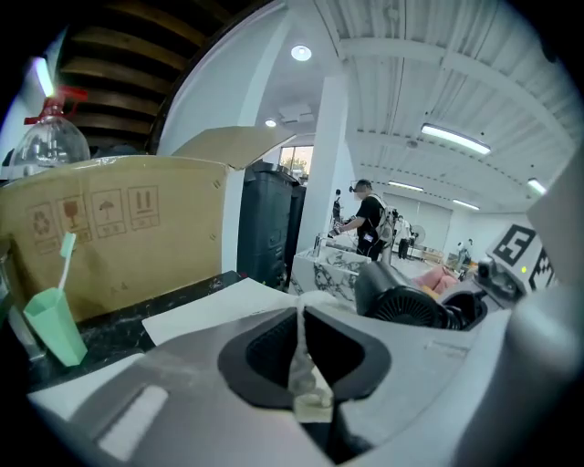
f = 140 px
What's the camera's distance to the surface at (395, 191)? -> 3.810m
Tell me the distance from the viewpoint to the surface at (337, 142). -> 1.052m
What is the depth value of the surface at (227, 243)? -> 0.598m
